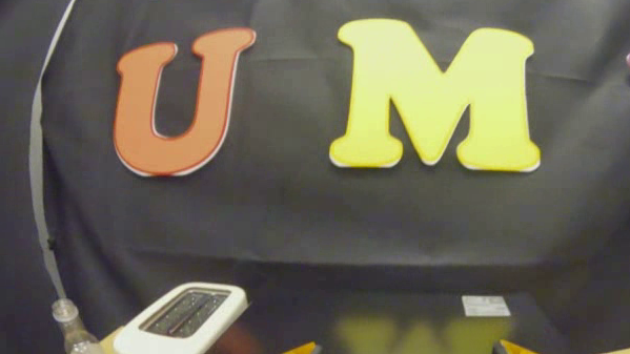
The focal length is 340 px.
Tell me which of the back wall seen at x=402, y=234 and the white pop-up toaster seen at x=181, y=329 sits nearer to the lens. the white pop-up toaster
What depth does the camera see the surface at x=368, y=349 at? 24.6 cm
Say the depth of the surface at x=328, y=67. 56.1 cm
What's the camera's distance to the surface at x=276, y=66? 57.5 cm
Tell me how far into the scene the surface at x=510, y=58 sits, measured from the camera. 49.8 cm
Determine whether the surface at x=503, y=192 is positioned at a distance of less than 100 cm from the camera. yep
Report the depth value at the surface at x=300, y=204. 55.3 cm
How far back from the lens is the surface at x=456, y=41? 52.1 cm
